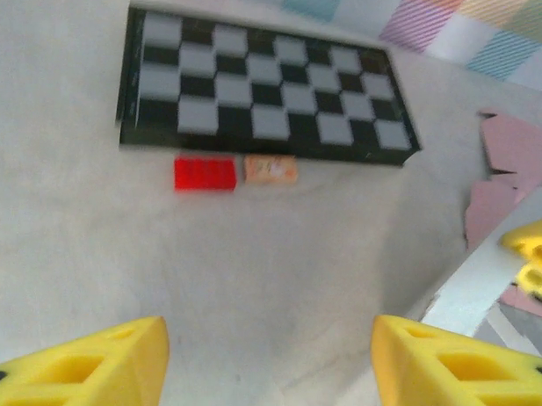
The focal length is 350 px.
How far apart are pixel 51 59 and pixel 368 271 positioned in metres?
0.433

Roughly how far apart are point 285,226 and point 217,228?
2.95 inches

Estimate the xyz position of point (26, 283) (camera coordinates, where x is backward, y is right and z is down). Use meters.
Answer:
(-0.287, -0.207, 0.068)

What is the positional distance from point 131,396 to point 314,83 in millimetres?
413

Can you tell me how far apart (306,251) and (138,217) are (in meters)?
0.176

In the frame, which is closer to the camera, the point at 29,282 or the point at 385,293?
the point at 29,282

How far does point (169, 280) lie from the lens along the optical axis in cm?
32.0

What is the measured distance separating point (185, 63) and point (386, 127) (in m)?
0.251

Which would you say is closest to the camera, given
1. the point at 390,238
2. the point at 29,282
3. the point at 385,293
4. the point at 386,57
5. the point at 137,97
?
the point at 29,282

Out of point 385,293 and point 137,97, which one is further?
point 385,293

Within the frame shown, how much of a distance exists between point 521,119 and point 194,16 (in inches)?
21.85

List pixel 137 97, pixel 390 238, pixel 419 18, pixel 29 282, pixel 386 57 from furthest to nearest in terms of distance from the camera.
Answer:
pixel 419 18
pixel 386 57
pixel 390 238
pixel 137 97
pixel 29 282

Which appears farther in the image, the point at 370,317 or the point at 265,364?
the point at 370,317

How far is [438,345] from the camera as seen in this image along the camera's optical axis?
0.237ft

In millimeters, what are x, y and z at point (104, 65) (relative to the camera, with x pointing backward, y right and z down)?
(-405, -199, -164)

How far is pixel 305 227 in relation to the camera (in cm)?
38.4

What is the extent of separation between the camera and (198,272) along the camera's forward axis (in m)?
0.330

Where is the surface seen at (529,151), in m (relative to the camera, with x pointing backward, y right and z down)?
(-0.546, 0.409, -0.081)

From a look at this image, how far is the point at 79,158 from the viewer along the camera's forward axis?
34.7cm

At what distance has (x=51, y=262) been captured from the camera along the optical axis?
0.299 meters

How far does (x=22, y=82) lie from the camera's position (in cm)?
36.7

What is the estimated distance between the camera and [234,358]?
1.003 feet

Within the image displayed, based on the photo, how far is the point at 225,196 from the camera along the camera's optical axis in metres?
0.374
